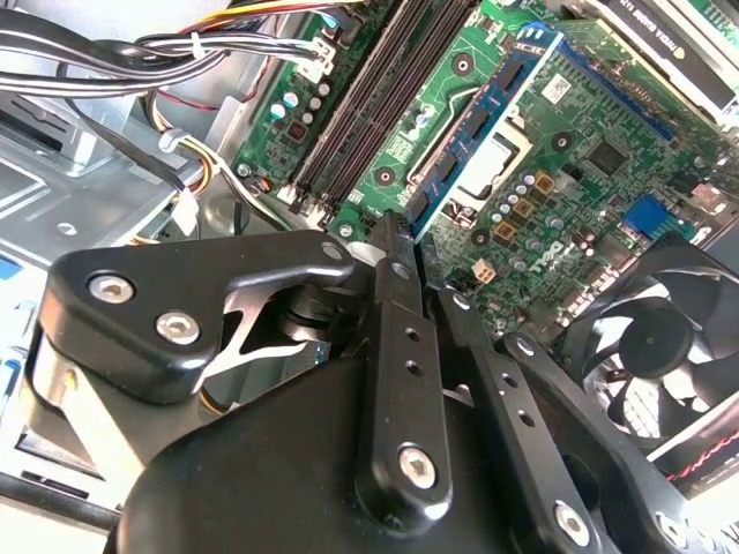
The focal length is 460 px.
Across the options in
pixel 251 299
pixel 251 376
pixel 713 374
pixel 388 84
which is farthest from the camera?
pixel 251 376

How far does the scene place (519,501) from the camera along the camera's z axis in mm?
70

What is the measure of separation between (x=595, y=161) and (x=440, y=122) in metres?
0.097

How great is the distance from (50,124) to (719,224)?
38.5cm

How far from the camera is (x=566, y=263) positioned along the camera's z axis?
1.010 ft

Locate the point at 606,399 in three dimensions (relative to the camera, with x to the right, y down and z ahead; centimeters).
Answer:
(12.3, 6.5, 23.3)

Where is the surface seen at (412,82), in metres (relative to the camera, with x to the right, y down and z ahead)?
(0.024, -0.104, 0.248)

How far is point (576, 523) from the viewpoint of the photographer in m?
0.067

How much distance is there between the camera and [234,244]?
0.331 ft

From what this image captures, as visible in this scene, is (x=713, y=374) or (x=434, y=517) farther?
(x=713, y=374)

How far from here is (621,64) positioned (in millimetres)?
197

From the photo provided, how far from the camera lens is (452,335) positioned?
11.1 centimetres

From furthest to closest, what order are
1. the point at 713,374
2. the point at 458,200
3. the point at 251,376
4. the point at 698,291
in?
the point at 251,376
the point at 458,200
the point at 698,291
the point at 713,374

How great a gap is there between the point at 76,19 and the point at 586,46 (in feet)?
0.866

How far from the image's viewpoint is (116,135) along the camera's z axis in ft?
0.661

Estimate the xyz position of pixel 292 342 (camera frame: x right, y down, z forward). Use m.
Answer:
(-0.019, 0.017, 0.113)

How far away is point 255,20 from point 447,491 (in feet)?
0.660

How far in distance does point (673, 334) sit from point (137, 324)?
0.228m

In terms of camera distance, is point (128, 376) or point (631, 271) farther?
point (631, 271)

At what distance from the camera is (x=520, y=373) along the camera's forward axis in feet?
0.330

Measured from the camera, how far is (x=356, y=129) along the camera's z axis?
0.259 meters

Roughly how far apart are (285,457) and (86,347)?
0.036 metres
